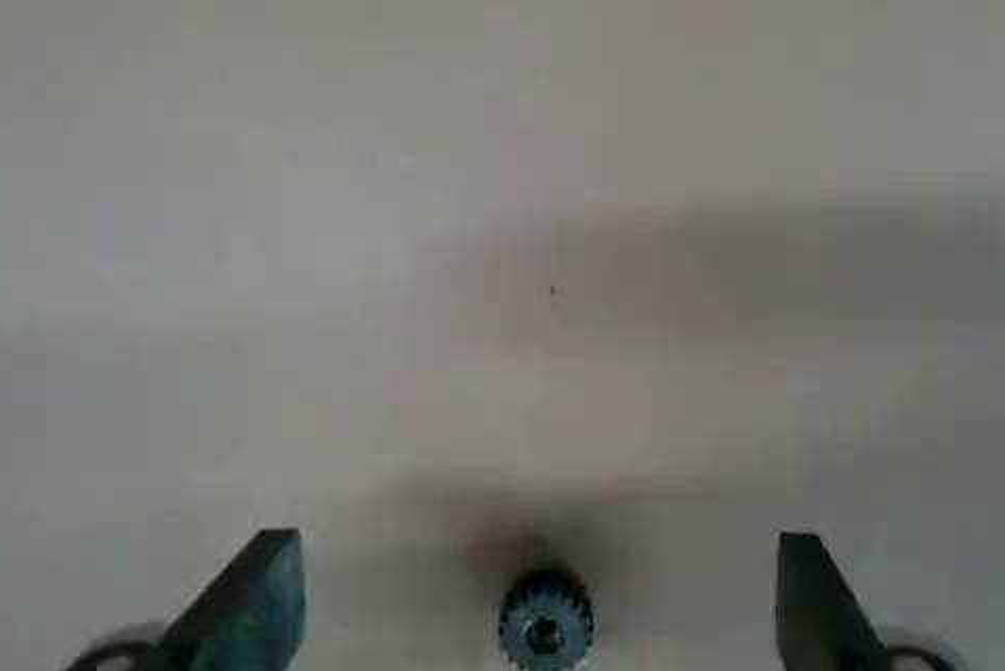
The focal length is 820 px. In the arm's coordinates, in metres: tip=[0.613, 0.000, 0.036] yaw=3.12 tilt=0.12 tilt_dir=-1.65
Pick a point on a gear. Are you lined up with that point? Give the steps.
Gear: pixel (543, 623)
Where the gripper would land: (554, 493)
Offset right in the picture ≈ -0.002 m
Offset up in the picture ≈ -0.029 m
Picture right, in the arm's axes = (cos(yaw), sin(yaw)) = (cos(3.12), sin(3.12)) = (-1.000, 0.022)
Picture up, in the arm's axes = (-sin(yaw), cos(yaw)) = (-0.022, -1.000)
Move = offset right × picture right + offset up × picture up = -0.002 × (-1.000, 0.022) + (-0.029) × (-0.022, -1.000) = (0.003, 0.029) m
Target = tip + move = (0.613, 0.000) + (0.003, 0.029) = (0.616, 0.029) m
Length of the move = √(0.003² + 0.029²) = 0.029 m
Lined up (within 0.02 m)? 0.029 ≥ 0.02, so no
